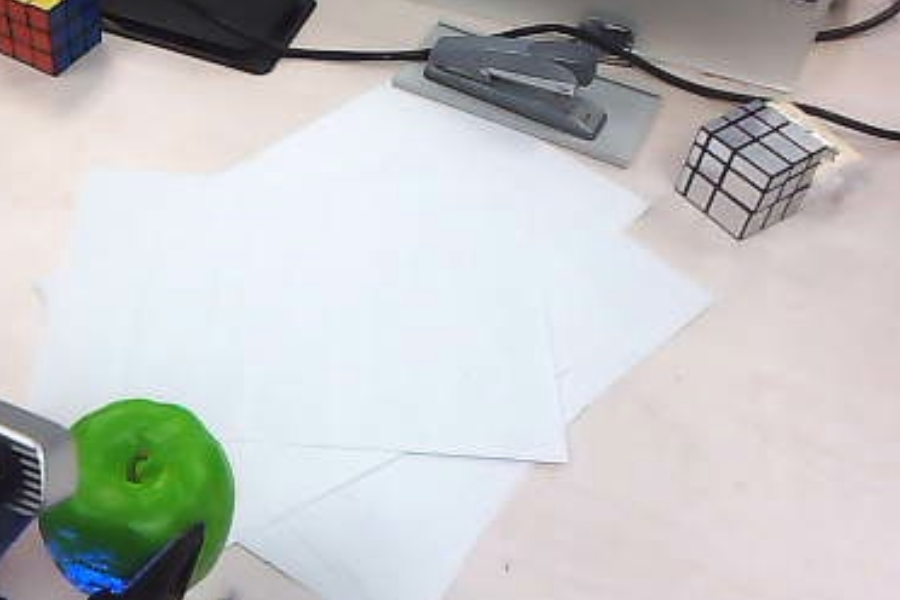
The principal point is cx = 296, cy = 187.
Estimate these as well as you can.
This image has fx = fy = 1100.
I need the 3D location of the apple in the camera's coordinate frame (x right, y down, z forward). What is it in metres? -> (-0.061, 0.119, 0.432)
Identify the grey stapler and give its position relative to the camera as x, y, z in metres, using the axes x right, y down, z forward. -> (0.164, -0.077, 0.796)
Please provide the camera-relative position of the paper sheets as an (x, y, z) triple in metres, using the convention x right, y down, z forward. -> (0.067, 0.062, 0.682)
